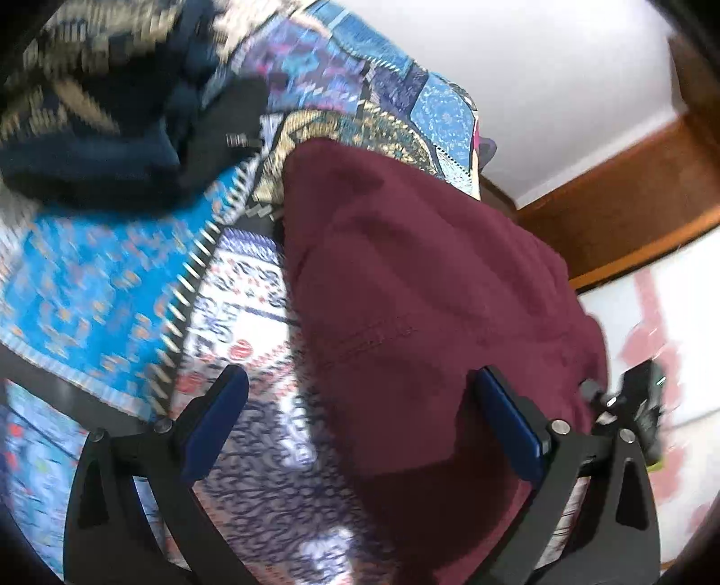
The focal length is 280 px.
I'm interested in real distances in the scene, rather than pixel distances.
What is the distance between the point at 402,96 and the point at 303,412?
53.5cm

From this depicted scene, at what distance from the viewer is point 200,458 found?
0.061m

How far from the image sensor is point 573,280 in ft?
3.266

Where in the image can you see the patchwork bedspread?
(104, 288)

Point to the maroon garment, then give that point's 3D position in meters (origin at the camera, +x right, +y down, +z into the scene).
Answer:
(418, 288), at (0.027, -0.001, 0.129)

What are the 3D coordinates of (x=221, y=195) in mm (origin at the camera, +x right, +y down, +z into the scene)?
(-122, -83, 209)

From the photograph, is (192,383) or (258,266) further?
(258,266)

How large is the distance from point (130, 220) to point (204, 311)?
0.129m

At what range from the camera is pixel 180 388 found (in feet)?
0.412

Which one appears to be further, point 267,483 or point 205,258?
point 205,258

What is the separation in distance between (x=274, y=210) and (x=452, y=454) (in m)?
0.203

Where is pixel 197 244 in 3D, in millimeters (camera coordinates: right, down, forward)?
(-116, -33, 169)

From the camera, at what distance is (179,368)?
13.0 centimetres

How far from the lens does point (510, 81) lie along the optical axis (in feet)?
3.292

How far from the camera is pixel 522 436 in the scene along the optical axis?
2.69 inches

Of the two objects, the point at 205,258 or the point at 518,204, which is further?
the point at 518,204

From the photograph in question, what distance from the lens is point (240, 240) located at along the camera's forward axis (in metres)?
0.176

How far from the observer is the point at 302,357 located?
0.166 meters

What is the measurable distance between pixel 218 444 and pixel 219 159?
21.0 centimetres
